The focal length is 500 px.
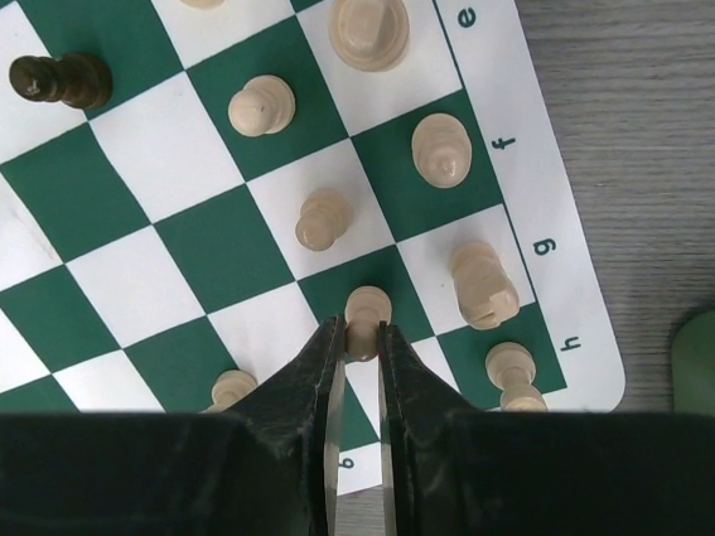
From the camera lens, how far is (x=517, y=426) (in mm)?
33

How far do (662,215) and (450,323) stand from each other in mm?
76

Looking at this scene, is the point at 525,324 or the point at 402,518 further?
the point at 525,324

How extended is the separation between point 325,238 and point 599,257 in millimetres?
91

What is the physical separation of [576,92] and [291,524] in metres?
0.14

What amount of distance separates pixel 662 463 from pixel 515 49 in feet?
0.43

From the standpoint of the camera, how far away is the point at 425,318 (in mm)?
172

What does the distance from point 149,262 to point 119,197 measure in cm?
2.4

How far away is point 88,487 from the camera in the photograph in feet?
0.10

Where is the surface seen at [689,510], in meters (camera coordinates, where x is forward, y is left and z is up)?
(0.030, -0.021, -0.015)

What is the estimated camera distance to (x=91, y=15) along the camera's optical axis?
0.478 feet

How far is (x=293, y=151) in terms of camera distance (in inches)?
6.10

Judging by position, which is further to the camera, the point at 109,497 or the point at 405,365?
the point at 405,365

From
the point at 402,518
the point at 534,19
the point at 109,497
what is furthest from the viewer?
the point at 534,19

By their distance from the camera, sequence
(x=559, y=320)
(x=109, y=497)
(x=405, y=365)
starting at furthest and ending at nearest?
(x=559, y=320)
(x=405, y=365)
(x=109, y=497)

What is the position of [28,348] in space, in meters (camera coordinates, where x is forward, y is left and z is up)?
(0.193, 0.128, -0.031)

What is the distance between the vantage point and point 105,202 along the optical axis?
16.7cm

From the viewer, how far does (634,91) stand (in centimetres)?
14.0

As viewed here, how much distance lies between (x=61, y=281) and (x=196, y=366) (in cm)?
5.7

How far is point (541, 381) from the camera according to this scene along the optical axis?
0.18m

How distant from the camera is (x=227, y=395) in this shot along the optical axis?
0.589 ft

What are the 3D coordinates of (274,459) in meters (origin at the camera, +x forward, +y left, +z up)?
(0.044, 0.007, -0.017)

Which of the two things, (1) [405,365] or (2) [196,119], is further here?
(2) [196,119]
